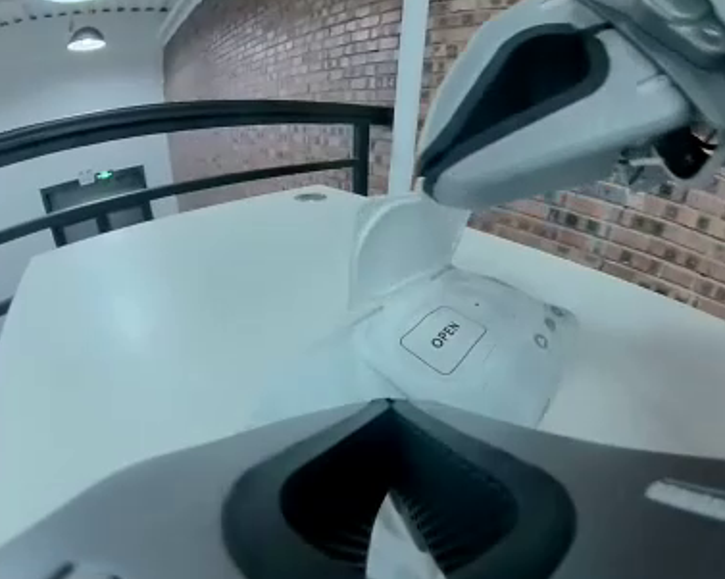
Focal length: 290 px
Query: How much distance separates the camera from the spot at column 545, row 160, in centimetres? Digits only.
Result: 8.5
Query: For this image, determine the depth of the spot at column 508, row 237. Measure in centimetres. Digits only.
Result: 102.9
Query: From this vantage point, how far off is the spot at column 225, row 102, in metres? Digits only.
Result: 0.716
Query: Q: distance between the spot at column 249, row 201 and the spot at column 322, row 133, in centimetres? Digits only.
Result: 125.4
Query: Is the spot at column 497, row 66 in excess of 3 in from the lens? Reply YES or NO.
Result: YES
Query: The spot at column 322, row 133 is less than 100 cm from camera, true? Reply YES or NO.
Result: NO
